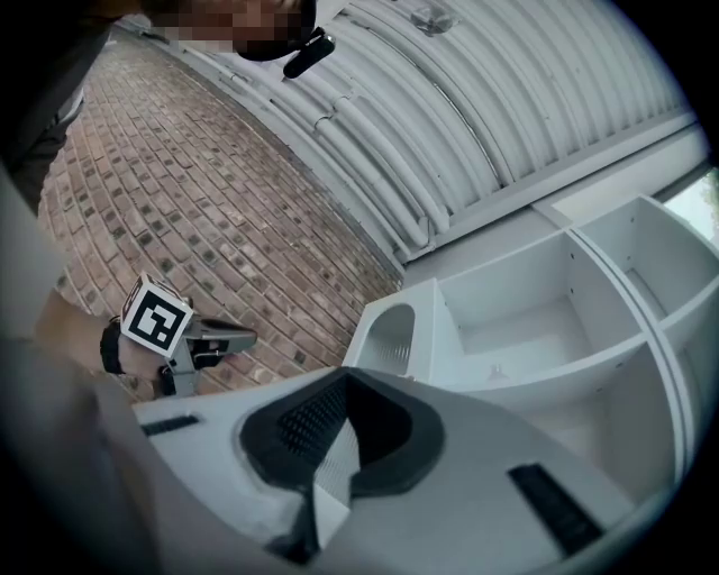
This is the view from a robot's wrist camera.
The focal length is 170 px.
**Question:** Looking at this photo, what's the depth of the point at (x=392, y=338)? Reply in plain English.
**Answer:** In this image, the depth of the point at (x=392, y=338) is roughly 66.5 centimetres.

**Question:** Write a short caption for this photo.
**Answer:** Fisheye view of a gripper near white shelves

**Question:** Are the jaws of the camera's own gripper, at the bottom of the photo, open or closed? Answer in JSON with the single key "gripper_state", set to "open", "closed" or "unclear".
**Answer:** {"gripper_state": "unclear"}

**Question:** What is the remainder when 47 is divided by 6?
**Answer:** 5

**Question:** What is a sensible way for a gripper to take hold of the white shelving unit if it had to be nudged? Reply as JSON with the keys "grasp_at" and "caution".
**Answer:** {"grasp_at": "the edge of one of its panels", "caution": "move it slowly and keep it upright so it doesn't tip"}

